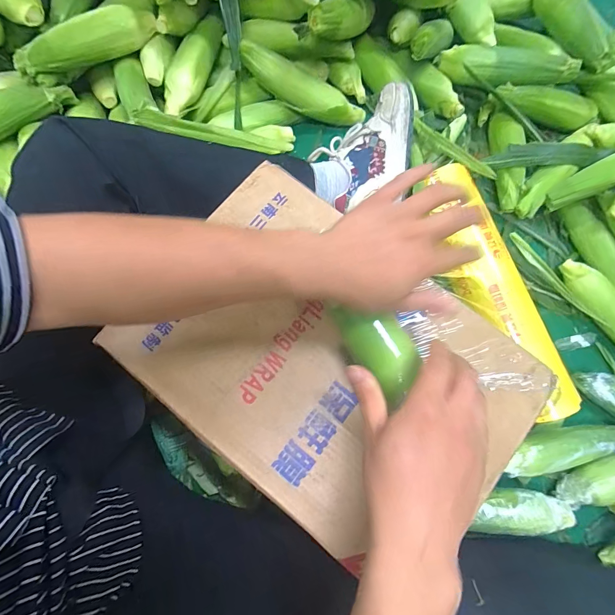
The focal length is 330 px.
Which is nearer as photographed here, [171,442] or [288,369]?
[288,369]

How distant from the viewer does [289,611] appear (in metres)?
0.357

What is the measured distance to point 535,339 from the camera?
19.55 inches

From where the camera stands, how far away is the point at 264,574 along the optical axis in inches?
15.13

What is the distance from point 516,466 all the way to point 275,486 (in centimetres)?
37.5

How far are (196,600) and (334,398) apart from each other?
0.900 feet

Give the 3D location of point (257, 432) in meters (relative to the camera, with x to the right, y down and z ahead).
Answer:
(-0.052, 0.130, 0.348)

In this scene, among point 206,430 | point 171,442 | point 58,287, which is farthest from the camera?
point 171,442

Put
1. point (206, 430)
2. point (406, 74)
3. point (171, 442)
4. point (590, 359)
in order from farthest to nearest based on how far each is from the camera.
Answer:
point (406, 74)
point (590, 359)
point (171, 442)
point (206, 430)

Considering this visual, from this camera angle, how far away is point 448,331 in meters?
0.371

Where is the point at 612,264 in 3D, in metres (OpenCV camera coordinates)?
(0.517, -0.072, 0.564)

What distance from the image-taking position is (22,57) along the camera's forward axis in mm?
497

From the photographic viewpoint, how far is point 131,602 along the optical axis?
361mm

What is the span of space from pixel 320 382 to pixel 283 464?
9.1cm

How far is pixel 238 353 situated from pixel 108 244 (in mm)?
171

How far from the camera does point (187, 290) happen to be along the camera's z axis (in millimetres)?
263

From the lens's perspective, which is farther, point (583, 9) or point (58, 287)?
point (583, 9)

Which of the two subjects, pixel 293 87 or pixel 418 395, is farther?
pixel 293 87

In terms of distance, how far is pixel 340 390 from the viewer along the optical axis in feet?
1.176

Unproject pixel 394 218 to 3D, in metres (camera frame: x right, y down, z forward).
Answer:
(0.076, -0.077, 0.289)

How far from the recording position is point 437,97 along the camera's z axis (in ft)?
2.053

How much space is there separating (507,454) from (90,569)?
41.5 centimetres

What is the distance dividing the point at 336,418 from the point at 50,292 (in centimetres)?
27.4
